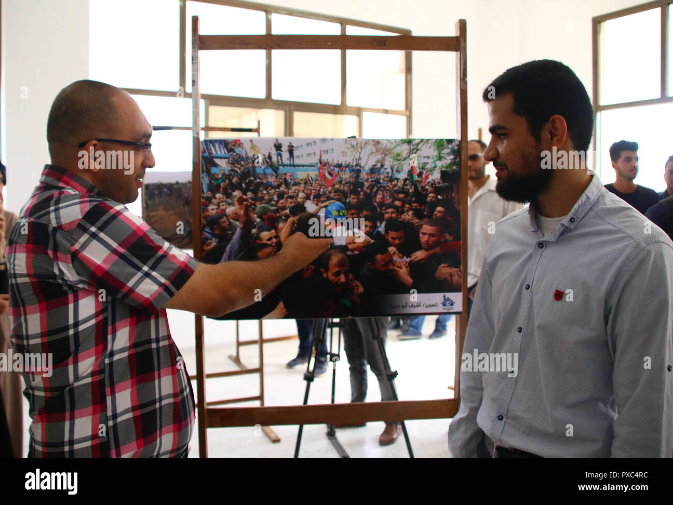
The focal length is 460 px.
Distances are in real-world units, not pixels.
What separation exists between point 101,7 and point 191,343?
3310 millimetres

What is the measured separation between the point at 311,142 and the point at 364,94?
4340 mm

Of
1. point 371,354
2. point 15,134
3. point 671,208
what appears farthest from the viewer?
point 15,134

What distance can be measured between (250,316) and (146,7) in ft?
13.3

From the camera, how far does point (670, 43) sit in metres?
4.98

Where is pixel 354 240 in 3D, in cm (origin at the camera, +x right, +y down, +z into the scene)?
(7, -5, 178)

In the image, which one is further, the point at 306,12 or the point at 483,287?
the point at 306,12

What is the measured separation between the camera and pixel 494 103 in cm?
121

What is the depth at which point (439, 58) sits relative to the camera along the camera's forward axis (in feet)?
19.7

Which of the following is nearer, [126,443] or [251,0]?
[126,443]

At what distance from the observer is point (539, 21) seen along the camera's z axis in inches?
230

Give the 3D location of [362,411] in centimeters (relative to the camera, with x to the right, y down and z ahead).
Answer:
(10, 61, 179)

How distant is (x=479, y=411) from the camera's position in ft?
4.10

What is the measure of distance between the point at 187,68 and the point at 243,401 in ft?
11.0

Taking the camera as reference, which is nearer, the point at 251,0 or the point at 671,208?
the point at 671,208

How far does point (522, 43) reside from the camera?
237 inches

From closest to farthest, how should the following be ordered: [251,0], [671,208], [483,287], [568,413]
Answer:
[568,413] < [483,287] < [671,208] < [251,0]

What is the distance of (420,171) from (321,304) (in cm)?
64

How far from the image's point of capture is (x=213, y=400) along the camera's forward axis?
11.8 ft

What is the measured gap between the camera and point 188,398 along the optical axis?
132cm

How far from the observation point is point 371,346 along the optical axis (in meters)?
2.71

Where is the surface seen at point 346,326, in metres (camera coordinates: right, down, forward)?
(0.06, 0.46, 2.87)

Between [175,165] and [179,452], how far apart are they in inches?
147
